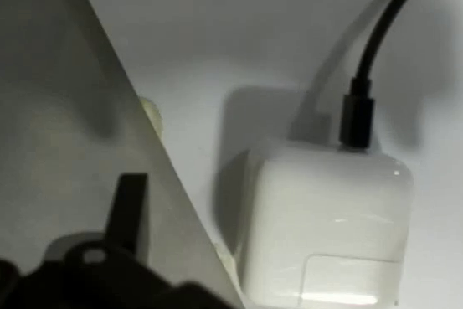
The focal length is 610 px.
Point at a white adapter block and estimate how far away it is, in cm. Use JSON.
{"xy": [326, 194], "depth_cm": 16.1}
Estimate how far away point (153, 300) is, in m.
0.095
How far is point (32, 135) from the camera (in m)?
0.196
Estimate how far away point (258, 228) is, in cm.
16.4
